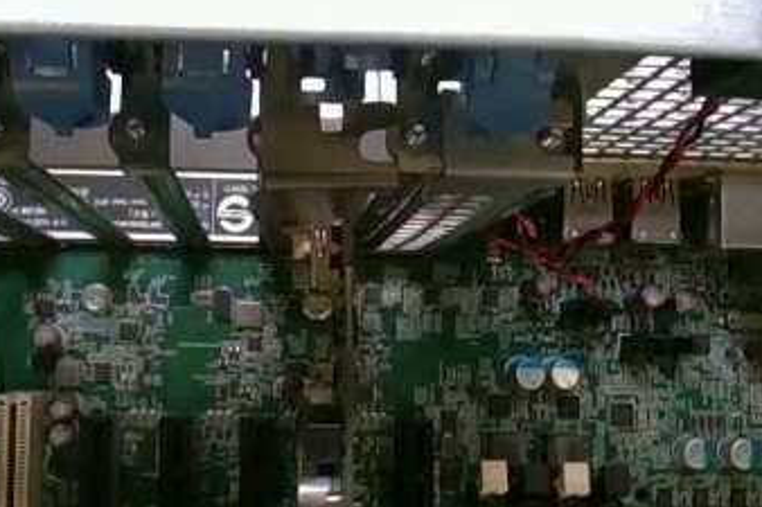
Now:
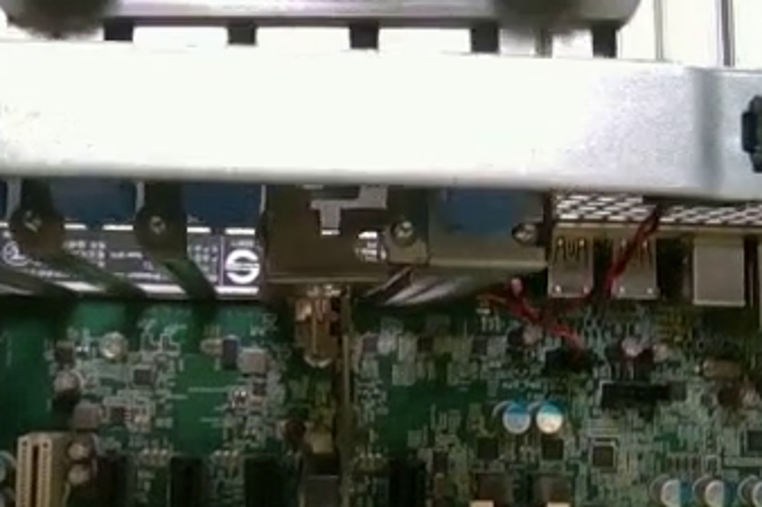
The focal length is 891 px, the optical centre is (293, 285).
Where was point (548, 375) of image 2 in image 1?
[564, 328]
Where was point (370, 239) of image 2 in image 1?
[378, 138]
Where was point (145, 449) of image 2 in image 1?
[132, 409]
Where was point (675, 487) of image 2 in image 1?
[699, 446]
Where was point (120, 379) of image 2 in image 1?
[105, 334]
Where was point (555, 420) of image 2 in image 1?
[572, 375]
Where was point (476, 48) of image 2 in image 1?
out of view
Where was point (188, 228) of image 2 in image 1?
[172, 136]
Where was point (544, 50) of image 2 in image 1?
out of view
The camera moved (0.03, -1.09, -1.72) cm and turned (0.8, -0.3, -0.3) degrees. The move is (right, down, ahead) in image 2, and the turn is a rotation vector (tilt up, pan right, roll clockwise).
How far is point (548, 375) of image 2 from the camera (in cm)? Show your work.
Match in image 1: (564, 328)
Lens distortion: small
Corrected for the turn = (564, 328) rotated by (-0.8, 0.3, 0.3) degrees = (569, 342)
Parallax in y = 342 - 375 = -33 px
Pixels from centre = 342 - 285 = 57 px
Depth = (focal length * move down - pixels from centre * move ahead) / parallax = (891 * (-1.09) - 57 * (-1.72)) / (-33) = (-971.19 - (-98.04)) / (-33) = -873.15 / (-33) = 26.5 cm
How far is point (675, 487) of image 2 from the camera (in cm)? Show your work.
Match in image 1: (699, 446)
Lens distortion: small
Corrected for the turn = (699, 446) rotated by (-0.8, 0.3, 0.3) degrees = (705, 461)
Parallax in x = 705 - 675 = 30 px
Pixels from centre = 705 - 293 = 412 px
Depth = (focal length * move right - pixels from centre * move ahead) / parallax = (891 * 0.03 - 412 * (-1.72)) / 30 = (26.73 - (-708.64)) / 30 = 735.37 / 30 = 24.5 cm
